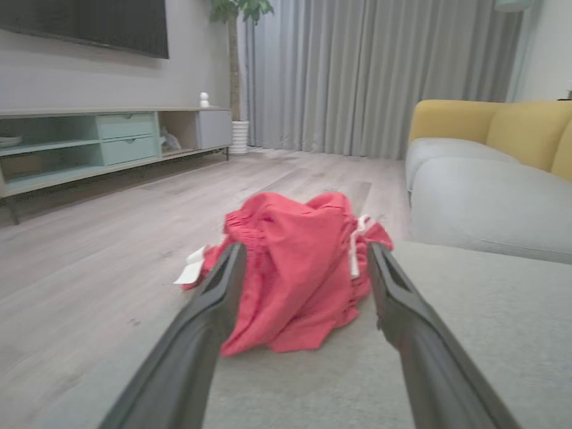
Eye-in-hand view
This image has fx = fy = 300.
<question>Checking: how far is pixel column 68, row 236 from my camera right now?</question>
<answer>136.0 cm.</answer>
<question>Tell which is farther away: pixel column 266, row 92 or pixel column 35, row 351.</question>
<answer>Pixel column 266, row 92.</answer>
<question>Pixel column 123, row 295 and pixel column 545, row 399: which of them is farther from the lens?</question>
<answer>Pixel column 123, row 295.</answer>
<question>depth of pixel column 353, row 21</question>
<answer>329.1 cm.</answer>
<question>Find the depth of pixel column 76, row 418.</question>
<answer>21.2 cm.</answer>
